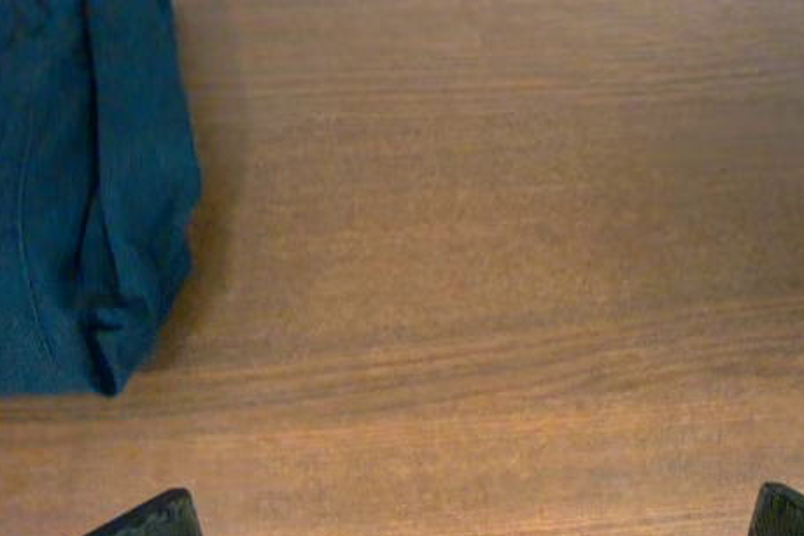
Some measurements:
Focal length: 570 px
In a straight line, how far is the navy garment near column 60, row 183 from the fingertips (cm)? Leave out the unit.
27.5

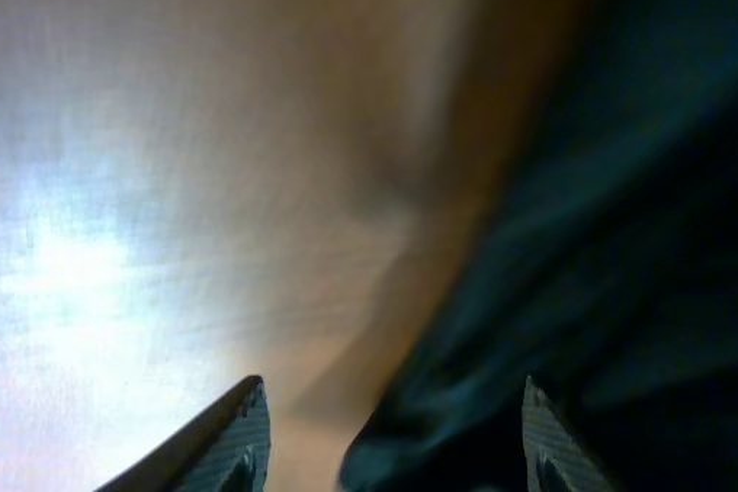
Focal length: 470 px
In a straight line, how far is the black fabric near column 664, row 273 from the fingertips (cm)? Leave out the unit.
7.9

